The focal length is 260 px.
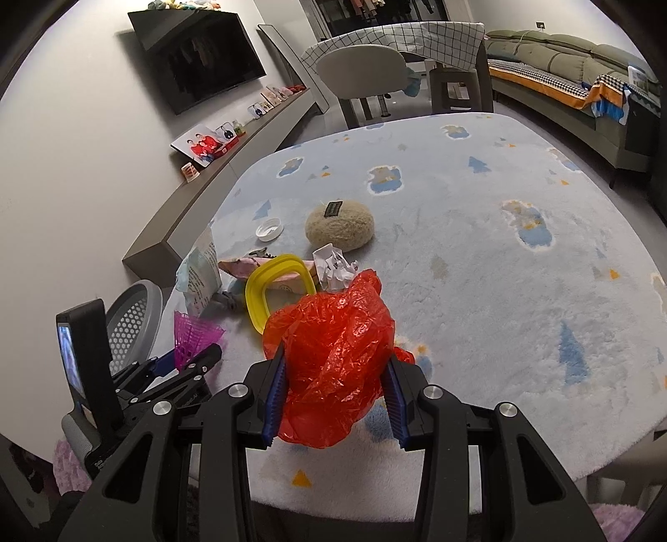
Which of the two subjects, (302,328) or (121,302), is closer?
(302,328)

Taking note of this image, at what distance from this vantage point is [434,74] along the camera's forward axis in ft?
3.146

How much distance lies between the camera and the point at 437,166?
1.101ft

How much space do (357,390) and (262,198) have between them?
0.422m

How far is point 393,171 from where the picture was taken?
0.360m

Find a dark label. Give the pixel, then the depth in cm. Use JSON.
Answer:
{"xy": [333, 208], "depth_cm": 26.6}

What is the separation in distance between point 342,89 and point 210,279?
3.201 feet

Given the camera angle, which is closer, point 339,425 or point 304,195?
point 339,425

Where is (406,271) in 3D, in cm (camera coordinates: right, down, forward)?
(6.8, -1.3, 23.7)

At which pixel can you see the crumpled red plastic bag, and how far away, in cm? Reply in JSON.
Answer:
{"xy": [333, 353], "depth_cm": 9.6}

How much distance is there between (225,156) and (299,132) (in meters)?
1.454

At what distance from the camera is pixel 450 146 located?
368 millimetres

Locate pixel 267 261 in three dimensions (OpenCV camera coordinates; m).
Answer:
(-0.072, -0.026, 0.269)

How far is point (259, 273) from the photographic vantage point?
243 millimetres

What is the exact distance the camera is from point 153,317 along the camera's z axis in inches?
11.96

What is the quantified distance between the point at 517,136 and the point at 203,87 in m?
1.638

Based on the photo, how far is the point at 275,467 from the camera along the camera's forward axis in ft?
0.519

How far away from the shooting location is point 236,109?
1.482 meters

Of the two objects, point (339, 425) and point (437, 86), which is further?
point (437, 86)
